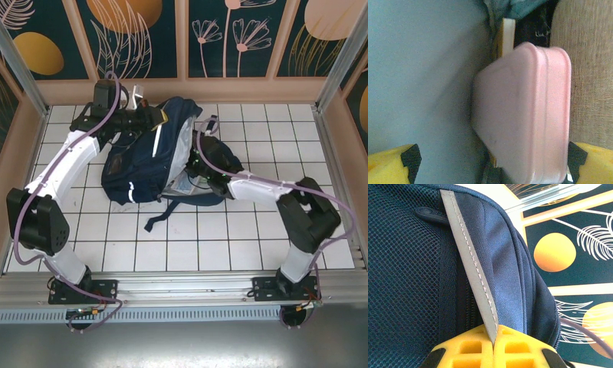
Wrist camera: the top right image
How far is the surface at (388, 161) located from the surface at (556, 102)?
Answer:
8.8 centimeters.
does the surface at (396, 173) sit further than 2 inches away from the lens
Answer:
Yes.
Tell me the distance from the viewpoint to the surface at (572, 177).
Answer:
8.7 centimeters.
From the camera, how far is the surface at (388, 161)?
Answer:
6.8 centimeters.
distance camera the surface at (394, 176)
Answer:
7.0 centimeters.
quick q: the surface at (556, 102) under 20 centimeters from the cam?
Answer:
Yes.
